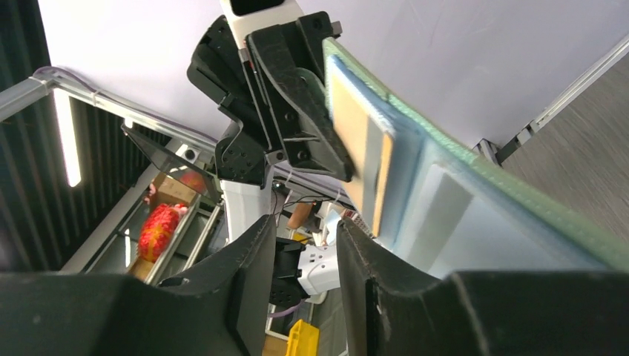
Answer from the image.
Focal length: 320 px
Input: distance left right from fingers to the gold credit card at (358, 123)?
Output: Right by 0.025 metres
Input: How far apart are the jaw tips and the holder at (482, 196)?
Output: 0.075 metres
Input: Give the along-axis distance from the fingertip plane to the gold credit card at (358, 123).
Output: 0.034 metres
